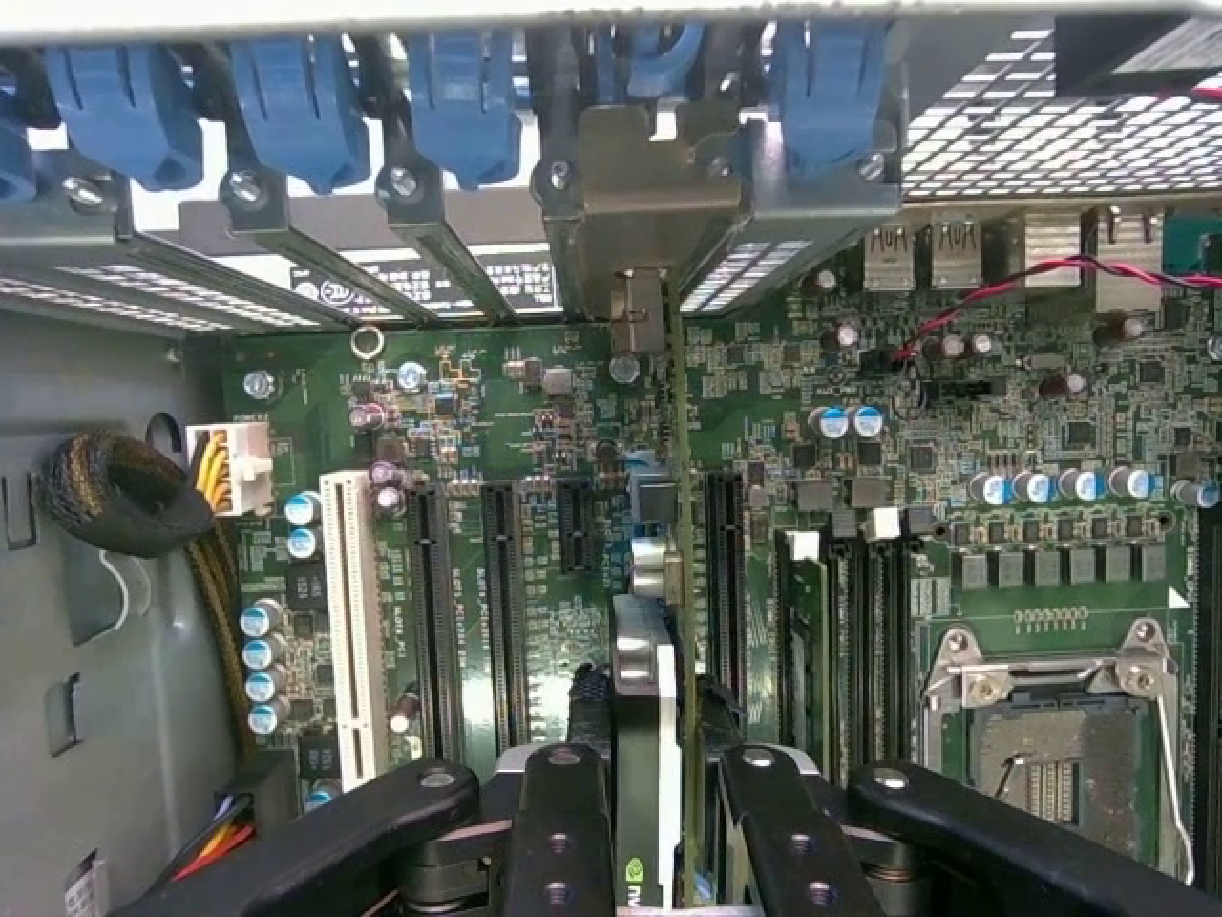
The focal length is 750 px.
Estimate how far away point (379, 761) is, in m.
0.20
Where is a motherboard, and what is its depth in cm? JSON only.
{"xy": [948, 539], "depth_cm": 21.3}
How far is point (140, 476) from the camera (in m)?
0.16
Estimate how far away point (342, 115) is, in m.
0.09
